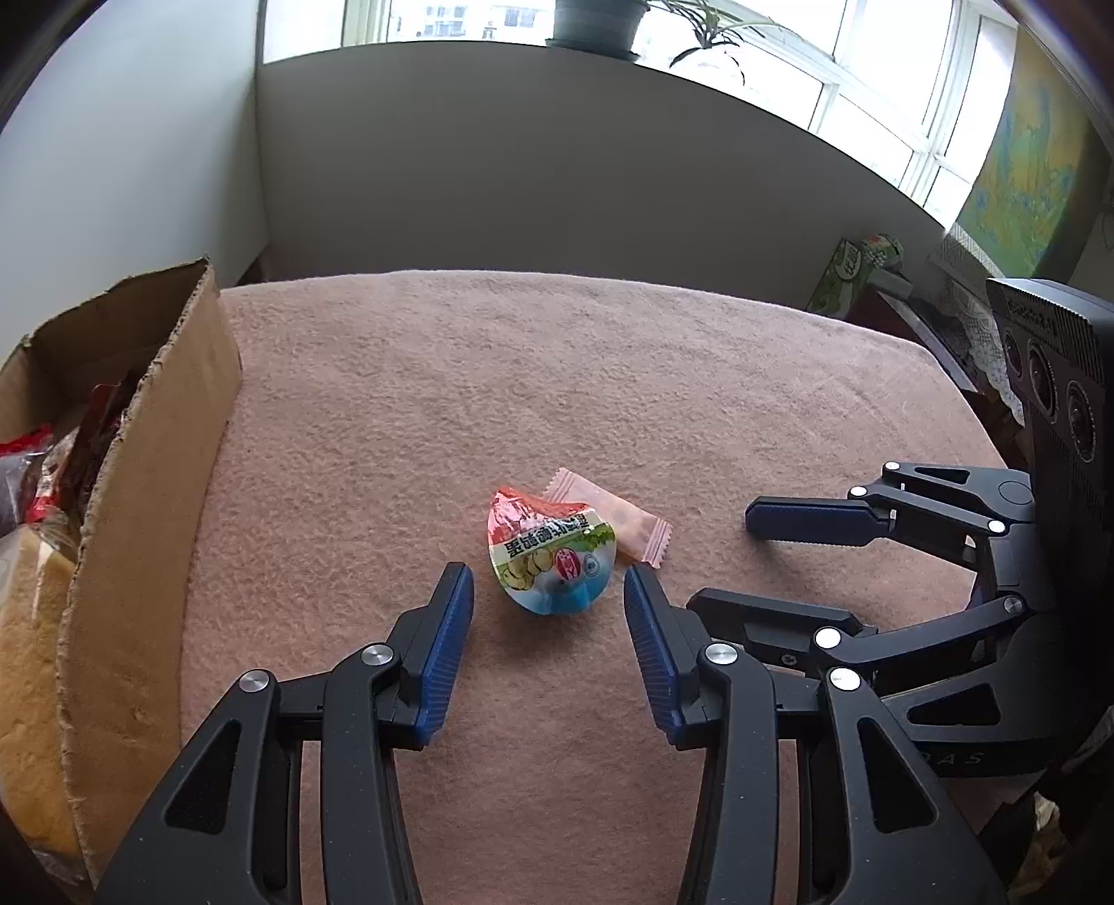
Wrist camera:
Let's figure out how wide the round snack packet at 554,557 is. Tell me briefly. The real-world width of the round snack packet at 554,557 is close to 0.040 meters.
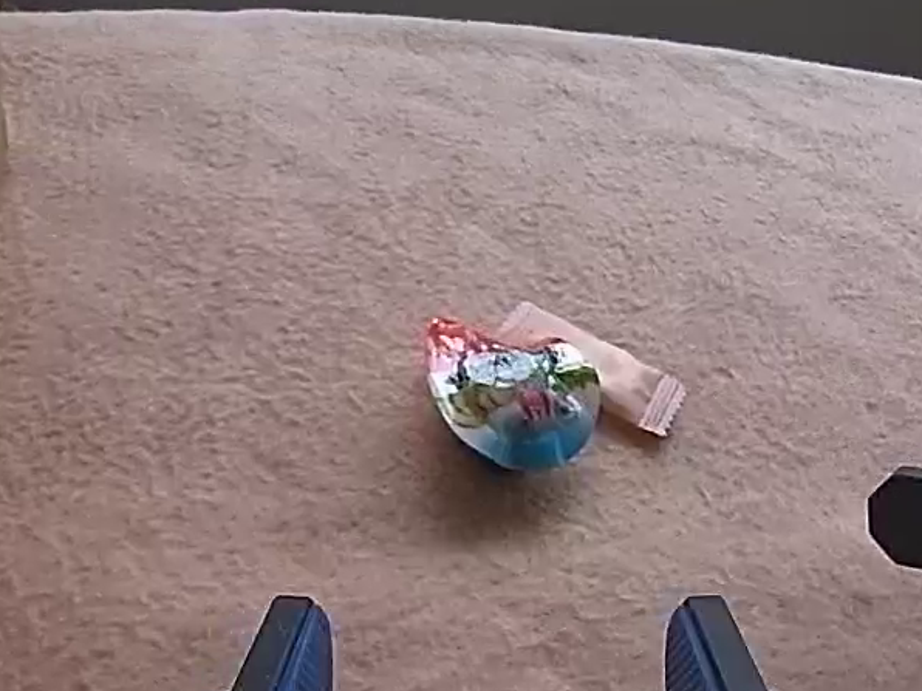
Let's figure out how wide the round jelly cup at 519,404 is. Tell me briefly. The real-world width of the round jelly cup at 519,404 is close to 0.039 meters.
